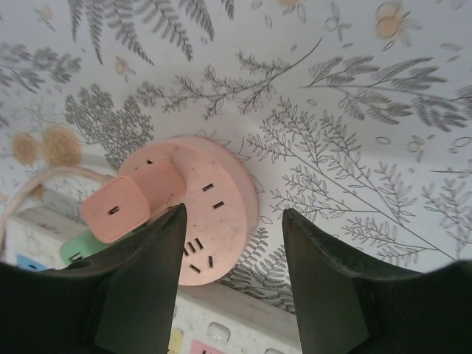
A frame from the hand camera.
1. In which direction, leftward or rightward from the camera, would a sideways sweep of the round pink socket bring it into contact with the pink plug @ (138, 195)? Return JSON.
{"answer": "leftward"}
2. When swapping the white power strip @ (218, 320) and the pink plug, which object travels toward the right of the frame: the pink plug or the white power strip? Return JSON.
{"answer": "the pink plug"}
